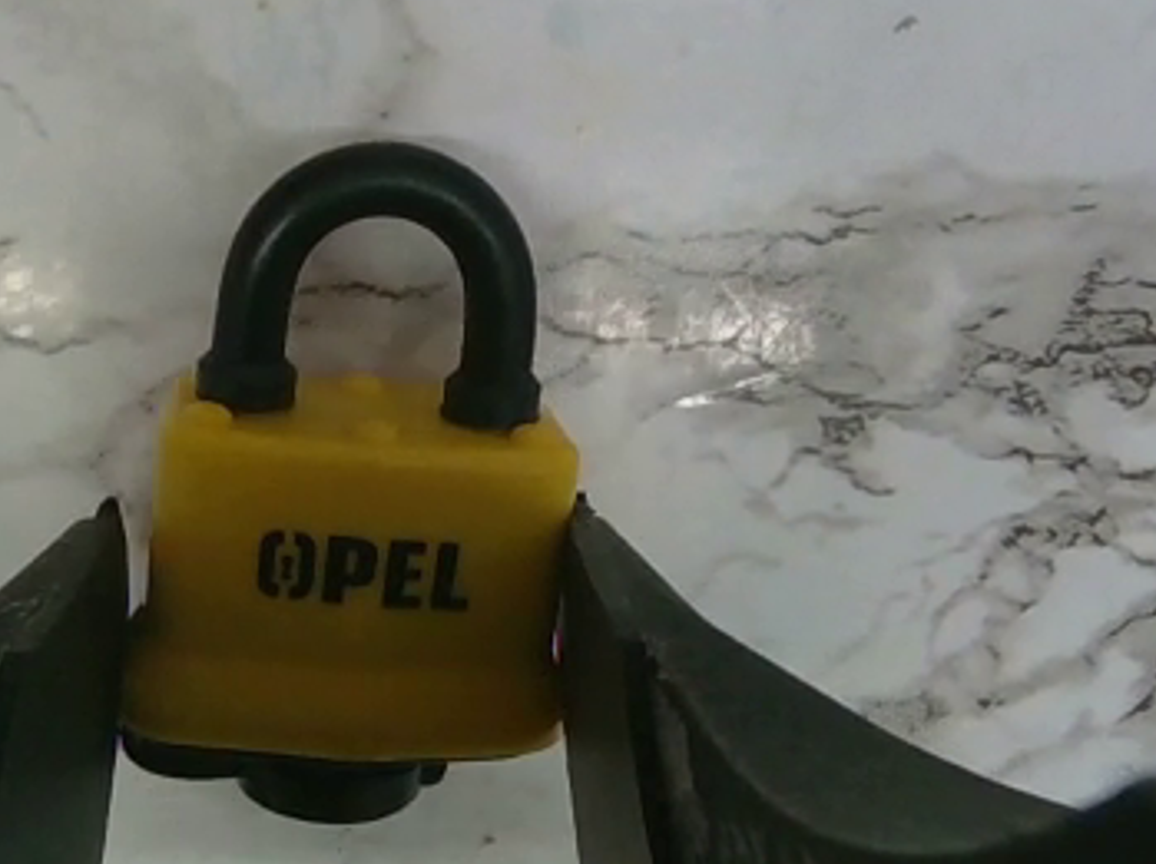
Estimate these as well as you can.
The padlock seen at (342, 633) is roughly 44 mm across.
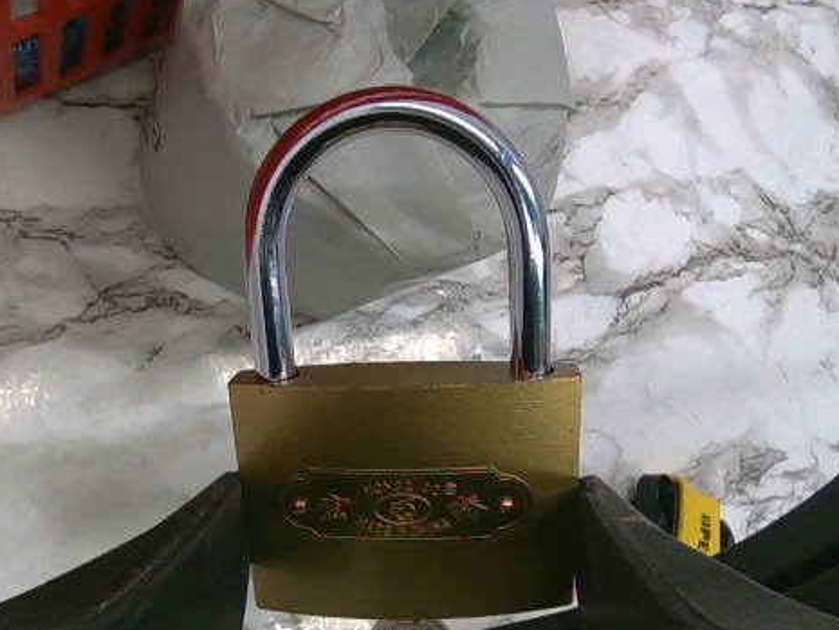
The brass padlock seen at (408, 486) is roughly 55 mm across.
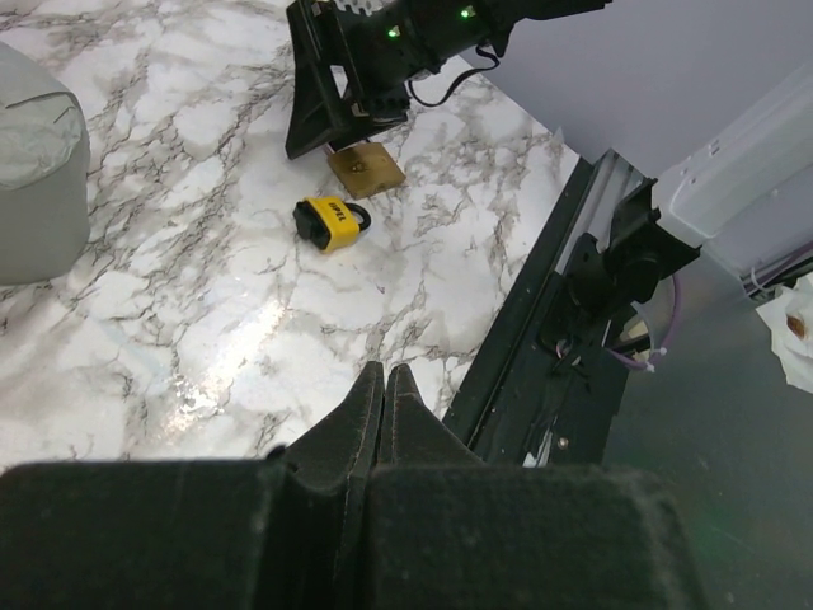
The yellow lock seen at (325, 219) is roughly 49 mm across.
